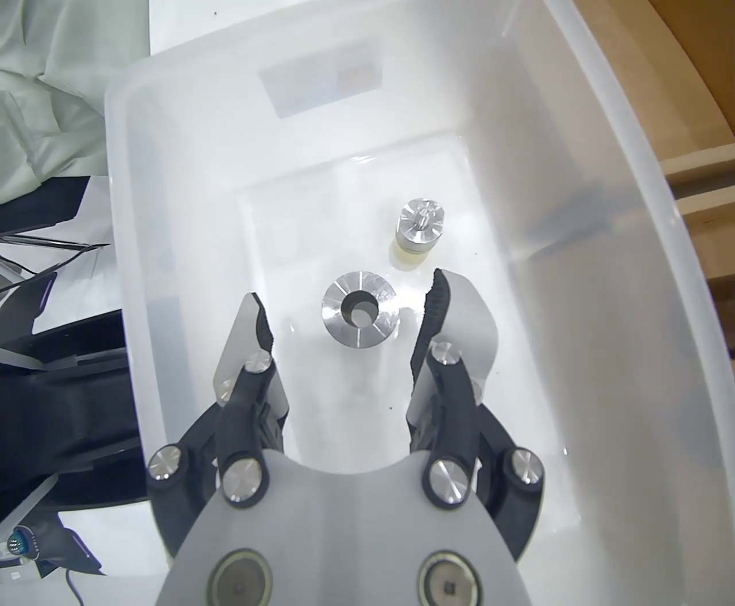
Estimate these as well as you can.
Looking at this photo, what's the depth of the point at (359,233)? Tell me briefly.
The distance between the lens and the point at (359,233) is 7.5 inches.
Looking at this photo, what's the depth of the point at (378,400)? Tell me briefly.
The distance between the lens and the point at (378,400) is 6.9 inches.
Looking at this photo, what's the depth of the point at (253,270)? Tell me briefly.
The distance between the lens and the point at (253,270) is 7.6 inches.
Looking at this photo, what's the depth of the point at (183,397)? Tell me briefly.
The distance between the lens and the point at (183,397) is 4.4 inches.
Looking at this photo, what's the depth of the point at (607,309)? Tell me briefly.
The distance between the lens and the point at (607,309) is 4.4 inches.
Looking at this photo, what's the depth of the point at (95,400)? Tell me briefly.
The distance between the lens and the point at (95,400) is 17.8 inches.
